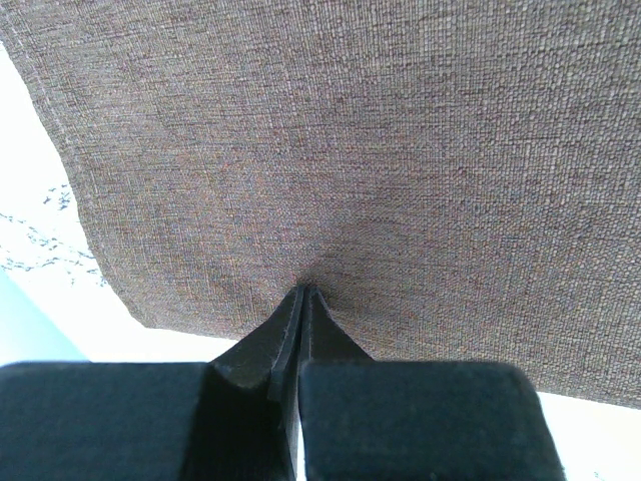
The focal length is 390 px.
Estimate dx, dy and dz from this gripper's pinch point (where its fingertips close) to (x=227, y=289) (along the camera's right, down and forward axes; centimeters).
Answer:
(-3.4, 0.0, 1.7)

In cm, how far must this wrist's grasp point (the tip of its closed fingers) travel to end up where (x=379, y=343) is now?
3.4

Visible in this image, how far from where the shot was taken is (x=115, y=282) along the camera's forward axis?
195 millimetres

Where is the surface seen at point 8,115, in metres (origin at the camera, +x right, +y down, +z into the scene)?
(-0.123, -0.050, 0.151)

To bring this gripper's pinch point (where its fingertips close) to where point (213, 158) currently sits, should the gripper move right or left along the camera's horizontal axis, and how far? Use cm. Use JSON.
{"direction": "left", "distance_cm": 3.0}

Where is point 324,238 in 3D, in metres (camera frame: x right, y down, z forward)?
(0.000, -0.002, 0.133)

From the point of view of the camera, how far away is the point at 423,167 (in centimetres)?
10.8

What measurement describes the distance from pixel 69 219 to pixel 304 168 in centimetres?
12.8

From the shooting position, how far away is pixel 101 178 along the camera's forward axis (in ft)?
0.508

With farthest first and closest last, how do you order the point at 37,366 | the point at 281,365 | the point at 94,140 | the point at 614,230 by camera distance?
the point at 94,140 > the point at 614,230 > the point at 281,365 > the point at 37,366

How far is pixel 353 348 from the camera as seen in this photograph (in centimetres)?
8.7

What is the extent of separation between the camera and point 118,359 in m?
0.260

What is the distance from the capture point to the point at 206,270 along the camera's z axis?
164mm

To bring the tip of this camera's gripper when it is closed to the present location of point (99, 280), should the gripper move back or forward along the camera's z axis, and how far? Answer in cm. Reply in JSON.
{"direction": "forward", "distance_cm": 5.5}

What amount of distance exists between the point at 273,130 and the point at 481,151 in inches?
2.31

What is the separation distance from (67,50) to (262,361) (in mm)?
122

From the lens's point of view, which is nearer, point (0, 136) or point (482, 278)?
point (482, 278)

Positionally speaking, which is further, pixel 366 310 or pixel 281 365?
pixel 366 310

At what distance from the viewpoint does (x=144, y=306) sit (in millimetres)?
199

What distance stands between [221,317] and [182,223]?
4.9 cm

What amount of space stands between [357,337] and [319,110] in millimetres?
88

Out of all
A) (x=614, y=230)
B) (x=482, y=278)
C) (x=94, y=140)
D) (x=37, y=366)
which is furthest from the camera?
(x=94, y=140)

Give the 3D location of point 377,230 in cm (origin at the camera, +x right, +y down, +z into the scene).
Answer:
(1.7, -0.5, 12.4)

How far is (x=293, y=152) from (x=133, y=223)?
0.086 m

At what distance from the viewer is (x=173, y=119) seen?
0.128 meters

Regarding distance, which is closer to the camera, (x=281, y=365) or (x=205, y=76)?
(x=281, y=365)

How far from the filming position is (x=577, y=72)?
0.084 metres
